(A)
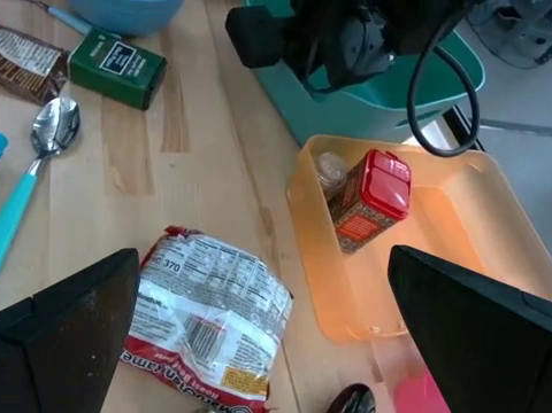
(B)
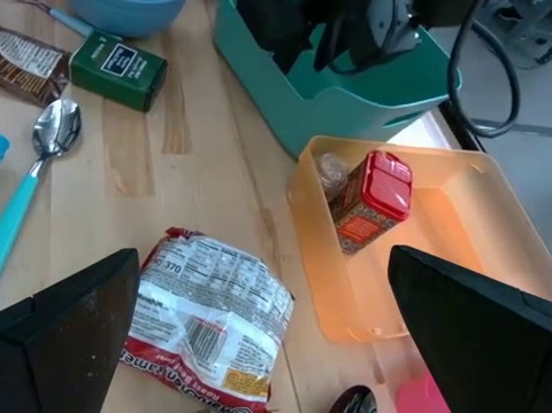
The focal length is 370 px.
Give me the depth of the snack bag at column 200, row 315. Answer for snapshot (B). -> 0.260 m
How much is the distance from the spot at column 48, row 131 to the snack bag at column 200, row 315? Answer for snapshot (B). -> 0.208 m
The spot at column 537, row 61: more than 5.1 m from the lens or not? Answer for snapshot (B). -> No
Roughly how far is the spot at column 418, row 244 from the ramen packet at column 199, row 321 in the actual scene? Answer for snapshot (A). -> 0.281 m
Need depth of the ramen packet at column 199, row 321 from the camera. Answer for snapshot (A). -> 0.257 m
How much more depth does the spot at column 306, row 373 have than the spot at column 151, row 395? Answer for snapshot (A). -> 0.055 m
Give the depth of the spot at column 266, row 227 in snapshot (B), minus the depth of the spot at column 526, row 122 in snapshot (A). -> -2.296 m
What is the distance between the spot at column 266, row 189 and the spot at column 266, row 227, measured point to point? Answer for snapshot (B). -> 0.044 m
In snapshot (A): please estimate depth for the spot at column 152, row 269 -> 0.267 m
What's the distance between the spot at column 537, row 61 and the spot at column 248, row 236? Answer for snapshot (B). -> 3.839 m
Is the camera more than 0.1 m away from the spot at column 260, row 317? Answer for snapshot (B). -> Yes
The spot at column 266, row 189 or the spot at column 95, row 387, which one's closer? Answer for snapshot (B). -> The spot at column 95, row 387
